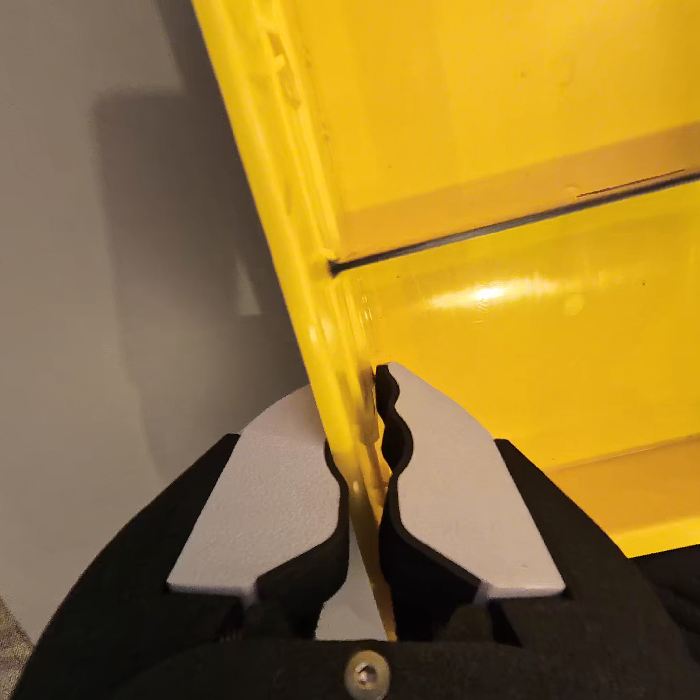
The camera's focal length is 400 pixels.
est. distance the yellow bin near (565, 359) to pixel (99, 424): 23.1 cm
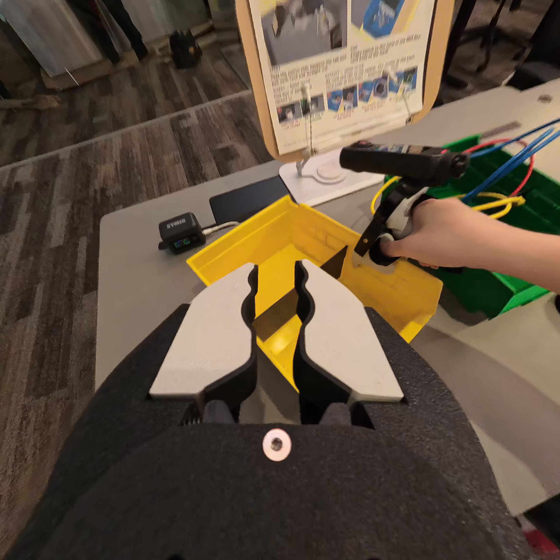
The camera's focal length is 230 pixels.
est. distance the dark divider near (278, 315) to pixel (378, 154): 23.7 cm
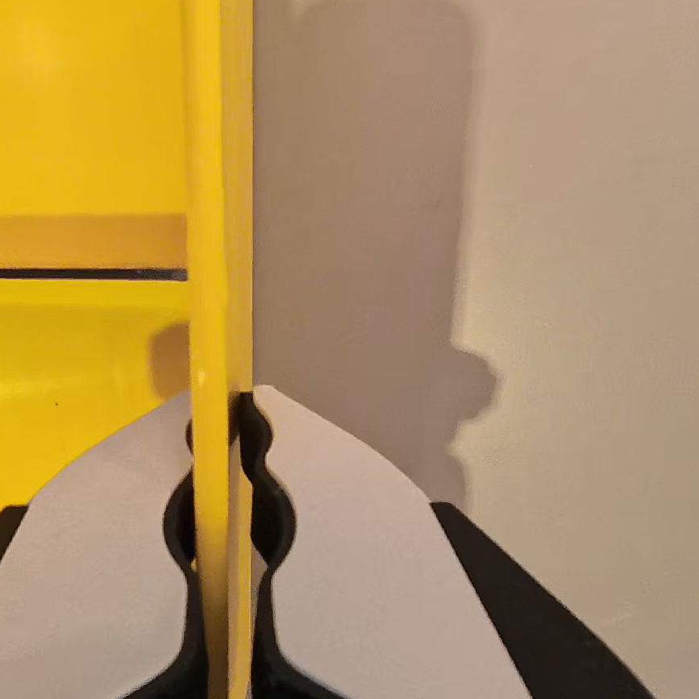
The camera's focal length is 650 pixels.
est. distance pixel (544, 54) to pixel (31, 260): 14.3 cm
